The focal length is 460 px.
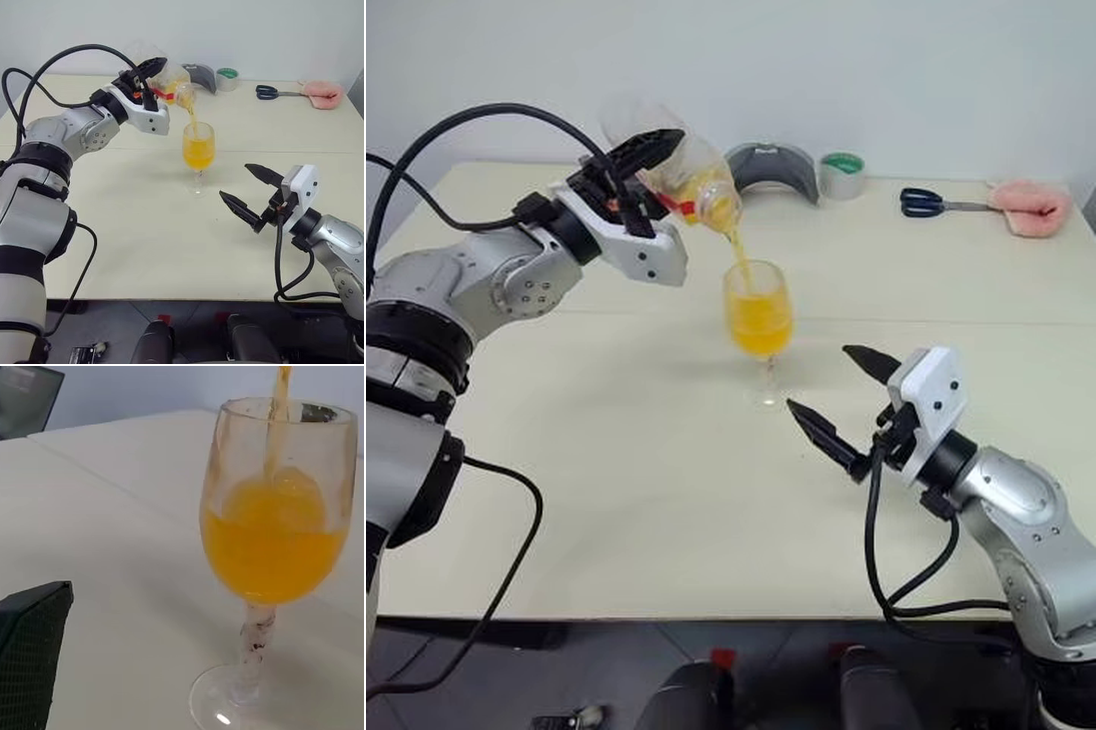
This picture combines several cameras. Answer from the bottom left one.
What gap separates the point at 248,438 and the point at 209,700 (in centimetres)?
15.8

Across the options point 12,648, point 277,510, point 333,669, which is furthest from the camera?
point 333,669

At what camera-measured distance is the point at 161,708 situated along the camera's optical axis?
258mm

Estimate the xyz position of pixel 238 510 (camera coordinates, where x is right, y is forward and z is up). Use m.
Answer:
(0.023, 0.185, 0.015)

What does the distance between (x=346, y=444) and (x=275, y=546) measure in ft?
0.160

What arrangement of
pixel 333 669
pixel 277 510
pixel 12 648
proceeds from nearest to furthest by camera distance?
1. pixel 12 648
2. pixel 277 510
3. pixel 333 669

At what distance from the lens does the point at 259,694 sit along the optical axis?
0.883 feet

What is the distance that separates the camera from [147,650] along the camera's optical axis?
29.8 centimetres

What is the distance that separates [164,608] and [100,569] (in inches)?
2.91

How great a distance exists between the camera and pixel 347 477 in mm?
188

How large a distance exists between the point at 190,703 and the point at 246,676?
3.6cm

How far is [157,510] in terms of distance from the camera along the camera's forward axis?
0.487 metres

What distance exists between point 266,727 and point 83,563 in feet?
0.673

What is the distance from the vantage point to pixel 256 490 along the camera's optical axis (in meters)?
0.179

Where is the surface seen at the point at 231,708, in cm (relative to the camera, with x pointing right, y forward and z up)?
(2.8, 26.0, -9.2)

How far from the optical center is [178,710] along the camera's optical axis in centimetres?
25.8

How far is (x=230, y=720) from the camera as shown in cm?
25.4

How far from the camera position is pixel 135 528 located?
44.5cm

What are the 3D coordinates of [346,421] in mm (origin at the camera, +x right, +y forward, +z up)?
(65, 180, 50)

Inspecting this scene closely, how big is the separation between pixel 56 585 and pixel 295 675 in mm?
224

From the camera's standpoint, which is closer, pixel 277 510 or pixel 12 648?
pixel 12 648

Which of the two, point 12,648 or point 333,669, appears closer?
point 12,648
